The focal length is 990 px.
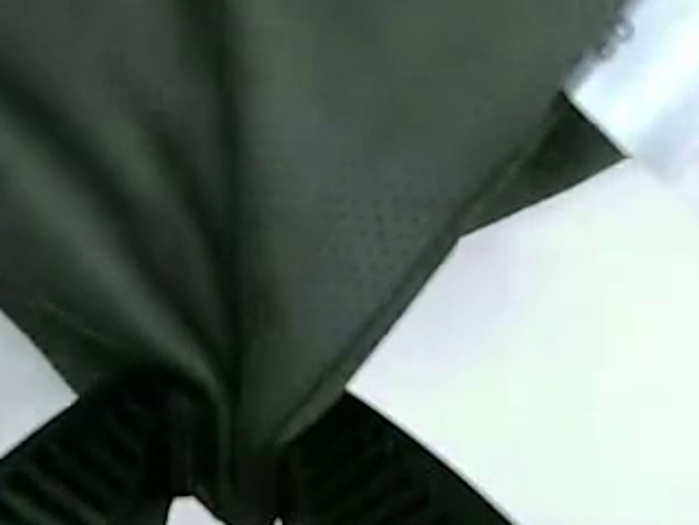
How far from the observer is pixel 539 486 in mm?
175

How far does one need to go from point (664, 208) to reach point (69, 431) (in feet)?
0.31

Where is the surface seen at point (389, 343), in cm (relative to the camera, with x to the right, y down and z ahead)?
(0.6, 1.3, 16.1)

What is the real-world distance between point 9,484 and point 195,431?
0.03 meters

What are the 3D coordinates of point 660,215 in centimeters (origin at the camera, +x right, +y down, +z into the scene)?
(4.7, -0.7, 15.3)

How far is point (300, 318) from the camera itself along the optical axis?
4.74 inches

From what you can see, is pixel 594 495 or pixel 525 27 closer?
pixel 525 27

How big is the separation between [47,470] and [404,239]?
49 mm

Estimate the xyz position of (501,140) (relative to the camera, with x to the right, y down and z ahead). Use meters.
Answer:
(0.018, -0.015, 0.121)

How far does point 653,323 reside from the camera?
0.16 meters

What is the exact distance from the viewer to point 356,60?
0.386ft

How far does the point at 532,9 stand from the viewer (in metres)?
0.12

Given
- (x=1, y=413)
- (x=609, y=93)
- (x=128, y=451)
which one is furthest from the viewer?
(x=1, y=413)

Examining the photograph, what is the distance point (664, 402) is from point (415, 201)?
71mm

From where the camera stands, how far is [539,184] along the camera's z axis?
0.479 ft

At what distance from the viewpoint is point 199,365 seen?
12.3 cm

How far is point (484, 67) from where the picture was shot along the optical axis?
119 mm

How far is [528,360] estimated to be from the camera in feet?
0.54

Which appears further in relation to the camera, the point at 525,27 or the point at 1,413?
the point at 1,413

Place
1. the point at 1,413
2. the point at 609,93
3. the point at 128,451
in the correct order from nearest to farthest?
the point at 128,451 < the point at 609,93 < the point at 1,413

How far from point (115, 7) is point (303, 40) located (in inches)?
1.00

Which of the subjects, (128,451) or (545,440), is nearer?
(128,451)

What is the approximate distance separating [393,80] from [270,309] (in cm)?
3.1
